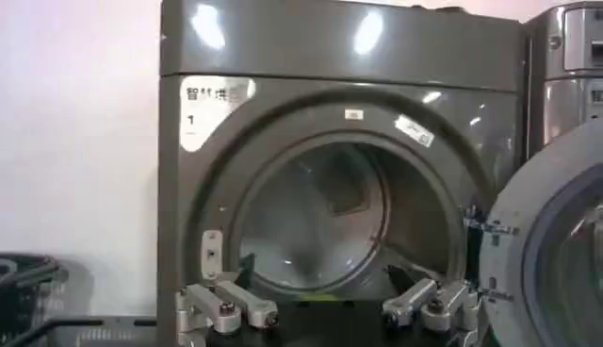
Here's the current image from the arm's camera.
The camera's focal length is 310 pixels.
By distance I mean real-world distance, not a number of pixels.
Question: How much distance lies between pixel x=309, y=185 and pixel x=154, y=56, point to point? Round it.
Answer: Roughly 22 centimeters in a straight line.

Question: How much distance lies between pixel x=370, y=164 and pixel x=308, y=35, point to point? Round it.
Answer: Roughly 11 centimeters in a straight line.

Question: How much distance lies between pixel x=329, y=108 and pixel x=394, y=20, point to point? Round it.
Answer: Roughly 7 centimeters in a straight line.

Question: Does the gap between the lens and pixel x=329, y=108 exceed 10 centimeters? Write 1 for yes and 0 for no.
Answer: 1

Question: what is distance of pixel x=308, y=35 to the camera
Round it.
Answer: Looks like 19 centimeters.

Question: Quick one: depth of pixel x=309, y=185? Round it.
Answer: I'd say 25 centimeters.

